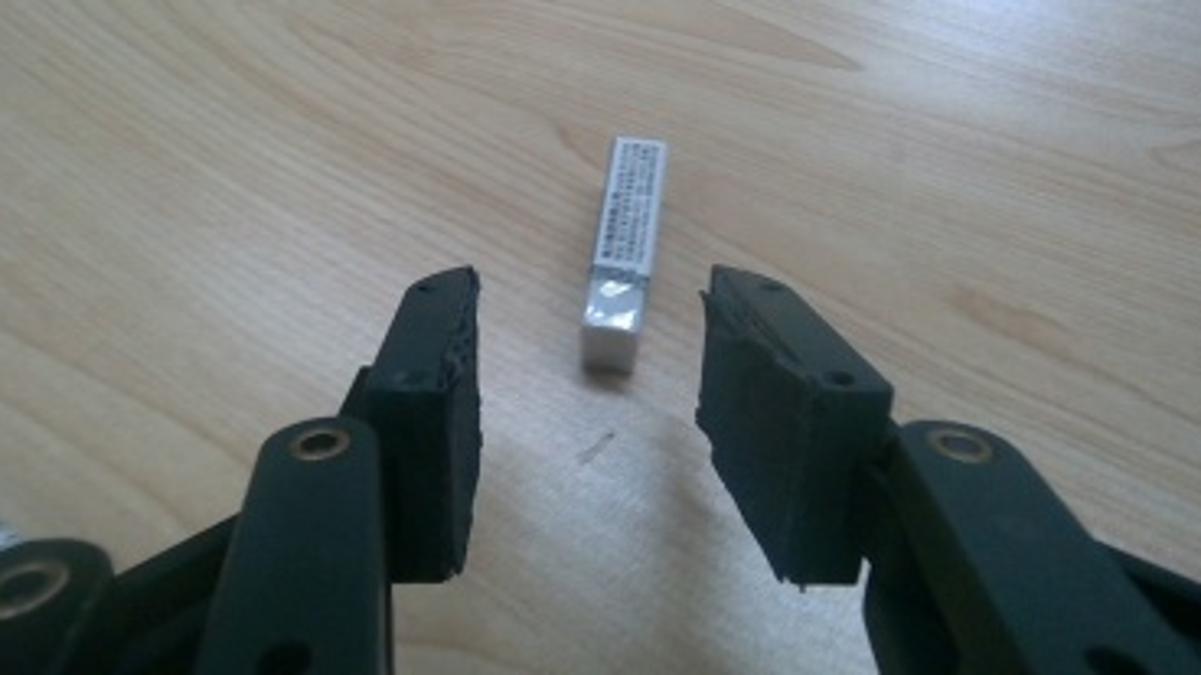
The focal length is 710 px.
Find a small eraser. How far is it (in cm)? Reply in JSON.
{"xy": [624, 242], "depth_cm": 13.0}
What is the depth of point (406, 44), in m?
0.184
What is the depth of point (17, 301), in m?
0.153
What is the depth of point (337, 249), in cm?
15.4
